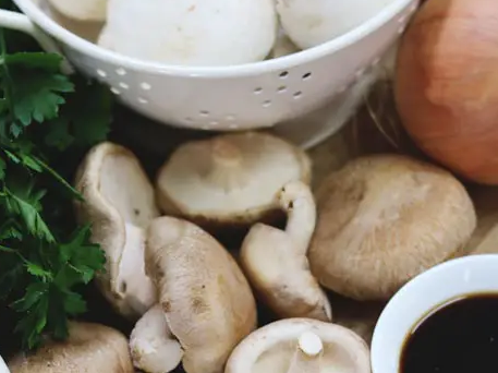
I want to know how far the white button mushroom at pixel (193, 8) is from the camera.
Roughly 0.418 meters.

distance from camera to the mushroom cap at pixel (117, 221)?
Roughly 0.428 meters.

Can you estimate how far the mushroom cap at pixel (117, 221) is from the white button mushroom at pixel (193, 8)?
Roughly 0.064 meters.

Distance from the spot at (364, 216) to the spot at (495, 287)?
Roughly 0.045 meters.

Report the point-to-point distance between the spot at (352, 25) and the spot at (227, 171).
Roughly 0.057 meters.

What distance separates the spot at (227, 171) from the camera?
Roughly 0.448 meters.

